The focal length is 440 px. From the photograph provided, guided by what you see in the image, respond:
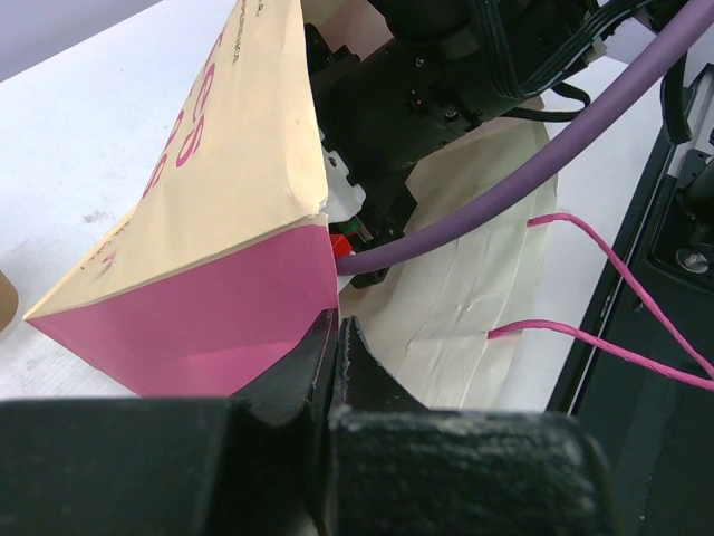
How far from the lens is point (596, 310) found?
0.40 meters

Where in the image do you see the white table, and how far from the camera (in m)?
(89, 101), 0.520 m

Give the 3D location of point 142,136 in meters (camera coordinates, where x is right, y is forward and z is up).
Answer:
(-0.239, 0.490, 0.153)

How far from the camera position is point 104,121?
1.646ft

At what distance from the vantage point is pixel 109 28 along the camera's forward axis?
607 mm

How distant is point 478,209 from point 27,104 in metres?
0.60

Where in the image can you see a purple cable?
(536, 168)

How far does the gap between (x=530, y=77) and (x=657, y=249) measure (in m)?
0.35

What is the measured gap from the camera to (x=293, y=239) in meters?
0.12

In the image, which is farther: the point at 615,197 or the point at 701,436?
the point at 615,197

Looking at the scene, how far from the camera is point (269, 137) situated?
13.1cm

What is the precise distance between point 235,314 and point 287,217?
6.2 centimetres

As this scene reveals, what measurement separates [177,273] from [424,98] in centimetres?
12.3

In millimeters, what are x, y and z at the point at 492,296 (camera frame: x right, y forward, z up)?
(77, 244, -13)

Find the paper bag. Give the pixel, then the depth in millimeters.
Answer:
(212,212), 148 millimeters

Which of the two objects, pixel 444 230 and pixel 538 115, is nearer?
pixel 444 230

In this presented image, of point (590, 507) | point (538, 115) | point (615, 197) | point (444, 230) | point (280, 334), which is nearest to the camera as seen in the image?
point (590, 507)

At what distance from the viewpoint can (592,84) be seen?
1.947ft

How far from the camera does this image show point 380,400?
7.8 centimetres

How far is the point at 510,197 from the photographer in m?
0.12
